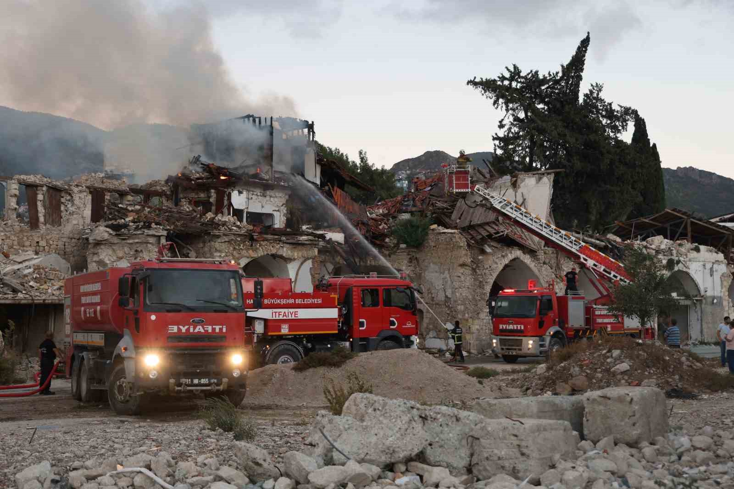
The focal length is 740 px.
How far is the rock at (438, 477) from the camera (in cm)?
745.3
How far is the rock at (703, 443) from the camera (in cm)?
851.6
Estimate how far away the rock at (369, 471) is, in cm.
743.0
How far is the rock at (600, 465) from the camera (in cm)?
760.2
